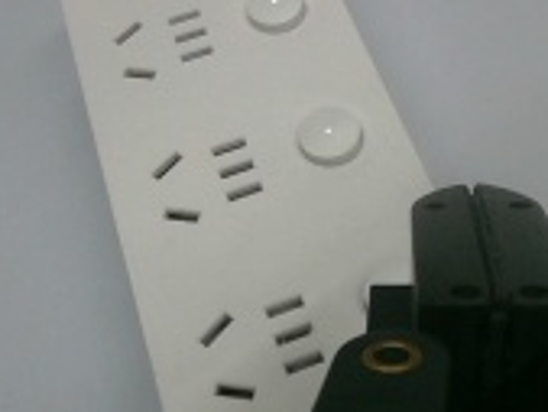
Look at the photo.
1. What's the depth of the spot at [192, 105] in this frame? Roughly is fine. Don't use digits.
eighteen centimetres
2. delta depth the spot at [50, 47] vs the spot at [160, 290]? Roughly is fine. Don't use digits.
eight centimetres
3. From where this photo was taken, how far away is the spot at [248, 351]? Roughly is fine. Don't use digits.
fourteen centimetres
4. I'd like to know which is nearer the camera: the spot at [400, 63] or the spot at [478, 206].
the spot at [478, 206]
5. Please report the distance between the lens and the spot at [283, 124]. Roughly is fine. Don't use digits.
seventeen centimetres
